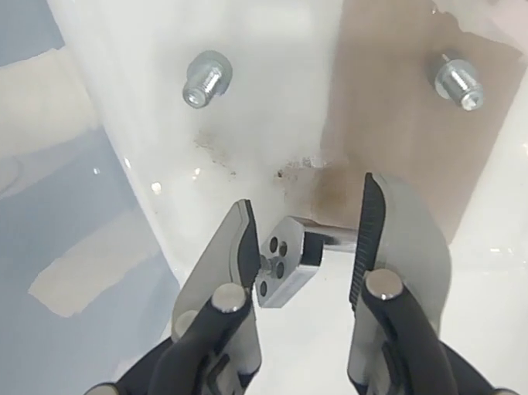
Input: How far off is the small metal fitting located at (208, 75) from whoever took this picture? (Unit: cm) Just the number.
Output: 11.0
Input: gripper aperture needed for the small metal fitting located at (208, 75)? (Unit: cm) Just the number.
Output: 1.8
